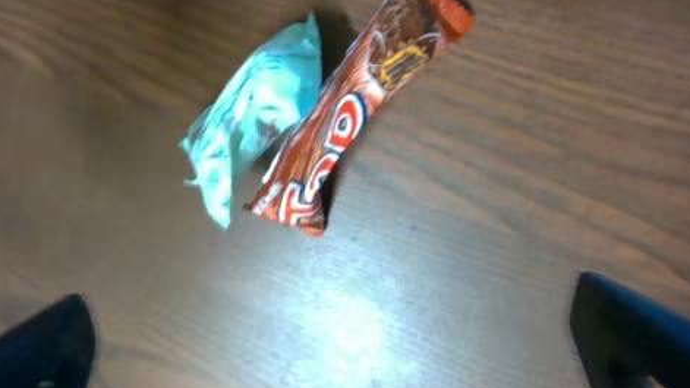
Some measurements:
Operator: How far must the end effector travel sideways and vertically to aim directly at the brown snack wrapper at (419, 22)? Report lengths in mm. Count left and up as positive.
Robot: -51, +30
